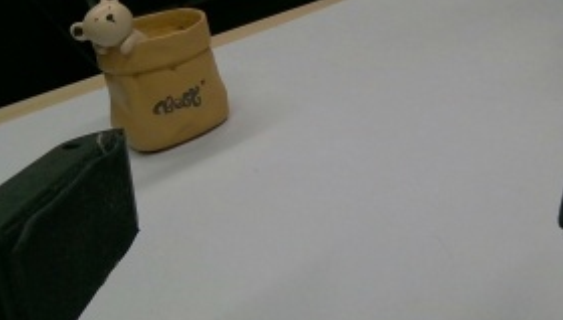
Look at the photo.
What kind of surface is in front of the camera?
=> A plain white tabletop
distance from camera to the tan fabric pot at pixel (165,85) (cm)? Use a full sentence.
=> The estimated depth of the tan fabric pot at pixel (165,85) from the camera is 29 cm.
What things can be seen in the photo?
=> A tan pot with a bear figure, a white table, and dark gripper parts
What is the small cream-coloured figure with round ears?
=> It is a little bear figure.
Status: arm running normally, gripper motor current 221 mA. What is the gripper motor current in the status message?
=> The gripper motor current is 221 mA.
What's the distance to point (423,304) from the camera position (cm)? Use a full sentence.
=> The photo places point (423,304) at a depth of 18 cm.
